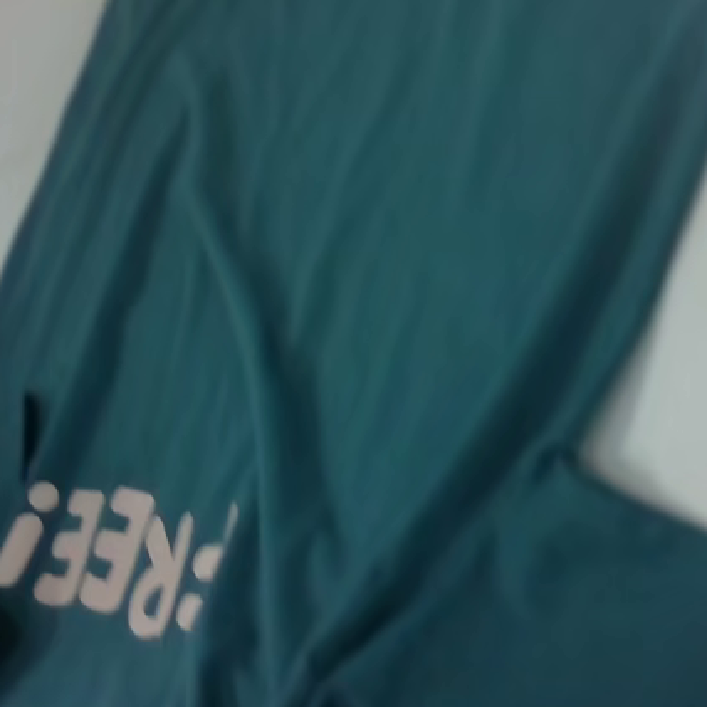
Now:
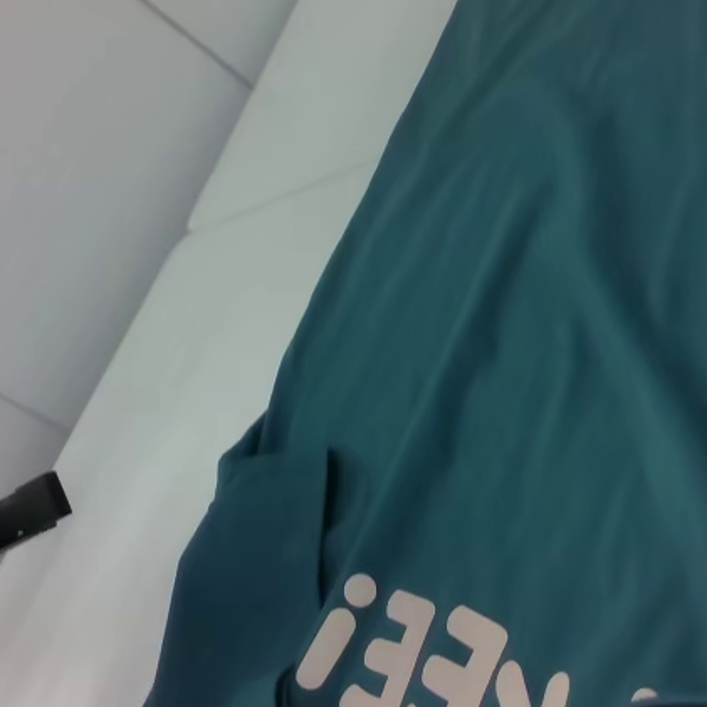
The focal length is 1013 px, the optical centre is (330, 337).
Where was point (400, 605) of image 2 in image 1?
[78, 501]
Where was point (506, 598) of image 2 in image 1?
[153, 472]
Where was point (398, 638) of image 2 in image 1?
[77, 527]
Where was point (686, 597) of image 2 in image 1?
[264, 433]
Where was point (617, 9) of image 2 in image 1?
out of view
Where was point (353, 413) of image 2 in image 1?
[41, 357]
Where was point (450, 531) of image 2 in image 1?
[114, 433]
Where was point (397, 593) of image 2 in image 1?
[75, 492]
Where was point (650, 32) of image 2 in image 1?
[248, 2]
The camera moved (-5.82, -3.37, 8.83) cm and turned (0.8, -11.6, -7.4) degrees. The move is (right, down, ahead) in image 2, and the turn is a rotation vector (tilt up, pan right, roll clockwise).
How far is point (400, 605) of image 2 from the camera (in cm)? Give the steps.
Match in image 1: (78, 501)
Lens distortion: small
Corrected for the turn = (78, 501) rotated by (-0.8, 11.6, 7.4) degrees = (268, 490)
Disparity in x = 268 - 400 = -132 px
Pixels from centre = 268 - 330 = -62 px
Depth = (focal length * move right - pixels from centre * move ahead) / disparity = (1013 * (-5.82) - (-62) * 8.83) / (-132) = (-5895.66 - (-547.46)) / (-132) = -5348.2 / (-132) = 40.5 cm
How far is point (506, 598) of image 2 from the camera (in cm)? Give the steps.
Match in image 1: (153, 472)
Lens distortion: small
Corrected for the turn = (153, 472) rotated by (-0.8, 11.6, 7.4) degrees = (343, 474)
Disparity in x = 343 - 506 = -163 px
Pixels from centre = 343 - 330 = 13 px
Depth = (focal length * move right - pixels from centre * move ahead) / disparity = (1013 * (-5.82) - 13 * 8.83) / (-163) = (-5895.66 - 114.79) / (-163) = -6010.45 / (-163) = 36.9 cm
